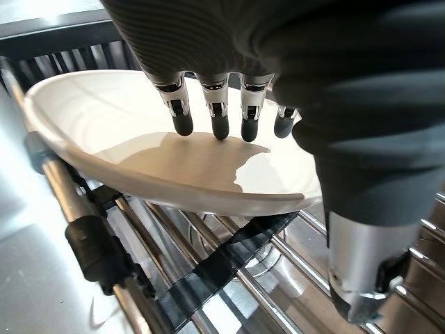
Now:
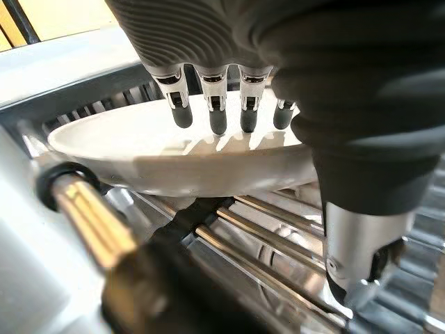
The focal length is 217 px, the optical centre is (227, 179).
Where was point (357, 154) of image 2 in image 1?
on the gripper
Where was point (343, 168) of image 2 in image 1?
on the gripper
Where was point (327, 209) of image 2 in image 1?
on the gripper
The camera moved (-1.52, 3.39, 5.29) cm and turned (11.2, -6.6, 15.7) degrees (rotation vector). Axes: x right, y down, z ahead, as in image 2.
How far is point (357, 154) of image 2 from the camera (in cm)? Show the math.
Match in image 1: it moves with the camera, so can't triangulate
Depth ~ 5.4 cm
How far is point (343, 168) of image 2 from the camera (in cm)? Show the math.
Match in image 1: it moves with the camera, so can't triangulate
Depth ~ 5.8 cm
